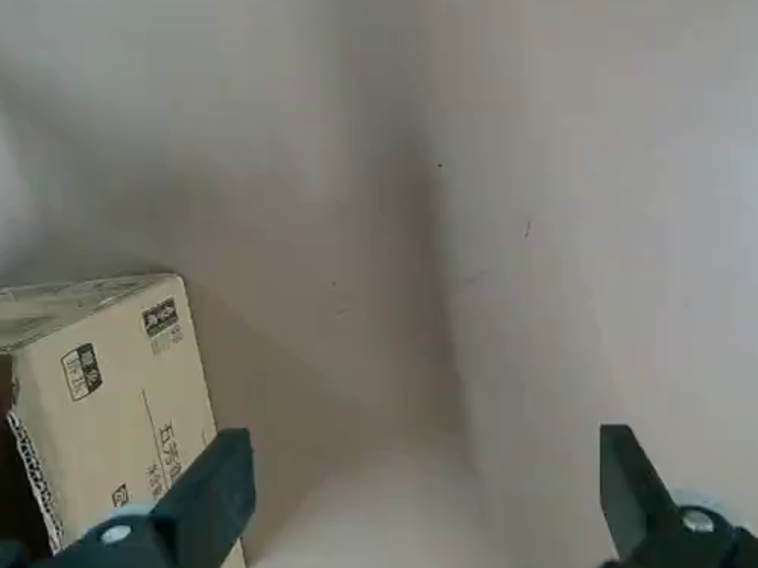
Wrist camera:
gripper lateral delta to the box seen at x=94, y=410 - Left by 270 mm.
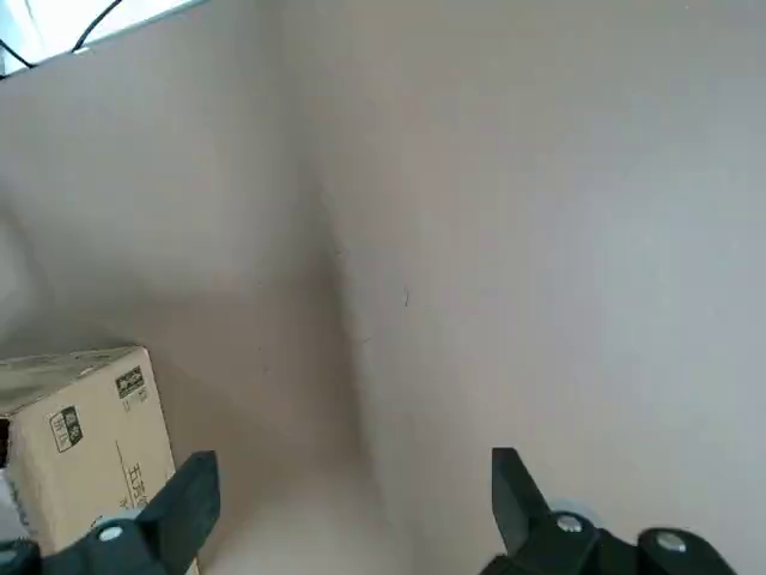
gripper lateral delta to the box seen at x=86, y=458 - Left by 292 mm.
